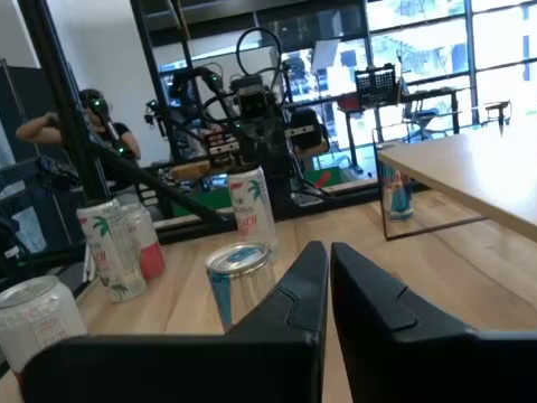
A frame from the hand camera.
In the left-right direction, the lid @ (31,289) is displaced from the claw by 0.257 meters to the left.
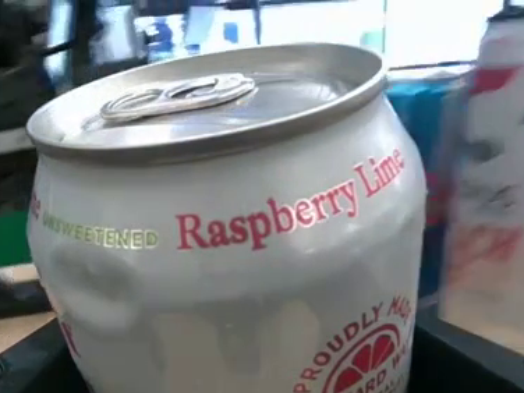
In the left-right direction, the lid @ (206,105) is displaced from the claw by 0.011 meters to the left.
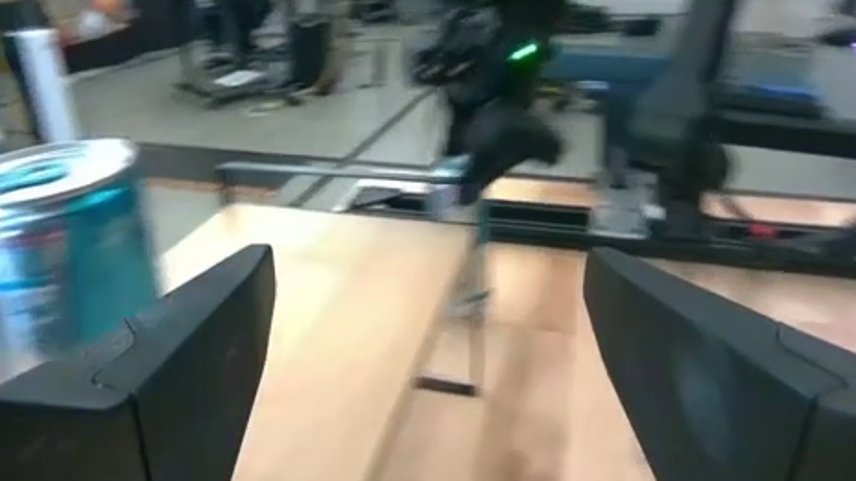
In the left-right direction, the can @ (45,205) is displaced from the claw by 0.100 meters to the left.
